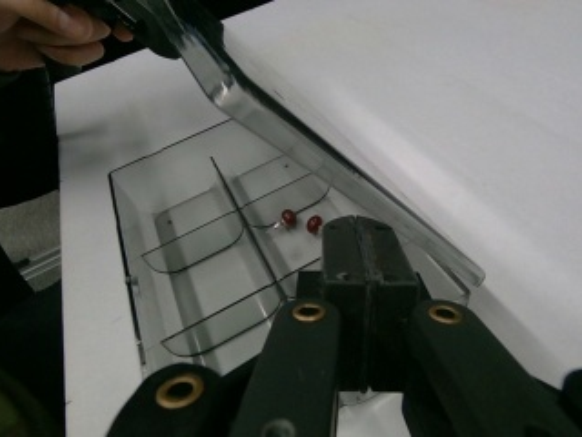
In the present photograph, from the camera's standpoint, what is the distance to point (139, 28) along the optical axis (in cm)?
22.0

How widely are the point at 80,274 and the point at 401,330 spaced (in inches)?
9.72

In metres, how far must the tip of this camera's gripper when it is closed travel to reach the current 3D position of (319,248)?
0.118

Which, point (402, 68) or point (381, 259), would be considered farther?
point (402, 68)

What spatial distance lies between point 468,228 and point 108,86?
41.5cm

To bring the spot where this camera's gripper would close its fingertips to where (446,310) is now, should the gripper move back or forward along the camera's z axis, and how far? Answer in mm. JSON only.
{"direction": "back", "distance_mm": 43}

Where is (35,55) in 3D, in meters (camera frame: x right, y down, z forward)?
(-0.173, -0.110, 0.277)

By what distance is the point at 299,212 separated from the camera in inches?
9.88

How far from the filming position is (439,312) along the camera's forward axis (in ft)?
0.224

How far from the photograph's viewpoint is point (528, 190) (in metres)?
0.221

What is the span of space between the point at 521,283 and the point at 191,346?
0.163 metres

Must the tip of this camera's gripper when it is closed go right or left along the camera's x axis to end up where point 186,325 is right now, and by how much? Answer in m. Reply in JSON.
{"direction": "left", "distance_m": 0.072}

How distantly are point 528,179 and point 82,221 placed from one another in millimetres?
304

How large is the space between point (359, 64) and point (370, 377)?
0.336 meters

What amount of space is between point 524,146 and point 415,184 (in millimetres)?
76

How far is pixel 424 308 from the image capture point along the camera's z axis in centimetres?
6.8

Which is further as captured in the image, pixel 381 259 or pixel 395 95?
pixel 395 95

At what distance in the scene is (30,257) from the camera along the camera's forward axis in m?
1.273

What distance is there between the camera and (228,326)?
0.643ft

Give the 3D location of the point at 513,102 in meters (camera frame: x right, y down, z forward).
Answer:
(0.160, -0.083, 0.274)

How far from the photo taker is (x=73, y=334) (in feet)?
0.760

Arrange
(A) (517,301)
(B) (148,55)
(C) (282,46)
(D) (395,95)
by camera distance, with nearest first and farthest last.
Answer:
(A) (517,301) → (D) (395,95) → (C) (282,46) → (B) (148,55)

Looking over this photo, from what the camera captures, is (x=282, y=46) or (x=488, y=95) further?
(x=282, y=46)

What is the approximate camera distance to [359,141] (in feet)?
0.936

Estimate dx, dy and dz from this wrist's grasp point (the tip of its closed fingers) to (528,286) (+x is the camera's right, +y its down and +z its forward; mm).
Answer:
(99, 27, 72)

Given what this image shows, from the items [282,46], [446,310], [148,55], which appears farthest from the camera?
[148,55]

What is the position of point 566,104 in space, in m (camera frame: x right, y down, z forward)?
(0.190, -0.079, 0.261)
